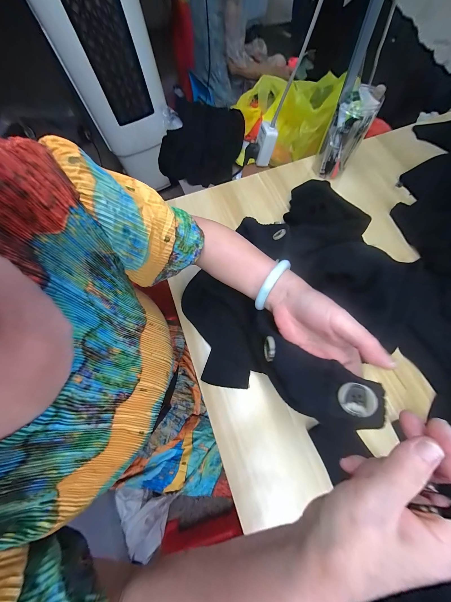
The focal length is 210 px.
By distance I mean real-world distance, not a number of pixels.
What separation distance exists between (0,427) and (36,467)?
0.045 meters

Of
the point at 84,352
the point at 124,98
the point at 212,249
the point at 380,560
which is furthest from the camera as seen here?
the point at 124,98

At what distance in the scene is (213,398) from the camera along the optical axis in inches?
15.13

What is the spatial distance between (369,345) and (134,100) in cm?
130.2

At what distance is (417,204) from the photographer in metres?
0.470

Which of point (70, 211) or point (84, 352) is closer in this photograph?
point (70, 211)

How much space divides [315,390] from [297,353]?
36 millimetres

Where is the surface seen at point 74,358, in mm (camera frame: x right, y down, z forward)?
(-137, 52, 188)

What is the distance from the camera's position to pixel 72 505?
187 mm

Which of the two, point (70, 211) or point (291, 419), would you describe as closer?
point (70, 211)

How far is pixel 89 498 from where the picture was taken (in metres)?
0.200

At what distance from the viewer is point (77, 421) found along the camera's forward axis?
189 mm

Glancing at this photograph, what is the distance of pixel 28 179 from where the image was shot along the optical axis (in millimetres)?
155

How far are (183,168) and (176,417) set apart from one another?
845mm

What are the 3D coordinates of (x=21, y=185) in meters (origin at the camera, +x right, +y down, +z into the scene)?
(-0.148, -0.084, 0.151)

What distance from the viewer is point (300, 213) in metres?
0.447

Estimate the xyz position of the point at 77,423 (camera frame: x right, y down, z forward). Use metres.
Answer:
(-0.134, 0.110, 0.189)

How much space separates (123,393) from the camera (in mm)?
221

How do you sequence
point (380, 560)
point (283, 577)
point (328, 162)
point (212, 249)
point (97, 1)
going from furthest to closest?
point (97, 1)
point (328, 162)
point (212, 249)
point (283, 577)
point (380, 560)

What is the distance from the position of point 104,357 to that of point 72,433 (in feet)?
0.219

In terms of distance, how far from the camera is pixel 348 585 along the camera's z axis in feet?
0.399

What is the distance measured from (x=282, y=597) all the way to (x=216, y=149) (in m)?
0.982
